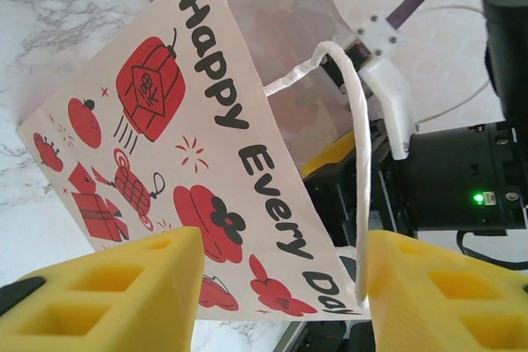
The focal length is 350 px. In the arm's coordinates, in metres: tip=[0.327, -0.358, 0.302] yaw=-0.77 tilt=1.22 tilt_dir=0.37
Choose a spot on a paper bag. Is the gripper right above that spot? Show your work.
Paper bag: pixel (160, 139)
Where the gripper would land: (0, 294)
Offset right in the image ≈ 0.014 m
Offset up in the image ≈ 0.079 m
Image right, in the arm's axes = (cos(yaw), sin(yaw)) = (cos(-0.77), sin(-0.77)) = (0.718, -0.696)
Image up, in the arm's axes = (-sin(yaw), cos(yaw)) = (0.696, 0.718)
Move = offset right * image right + offset up * image up = 0.014 * (0.718, -0.696) + 0.079 * (0.696, 0.718) = (0.065, 0.047) m
Target = tip + move = (0.327, -0.358) + (0.065, 0.047) = (0.392, -0.311) m
Distance to move = sqrt(0.065^2 + 0.047^2) = 0.080 m
Lined up (within 0.02 m)? 0.080 >= 0.02, so no
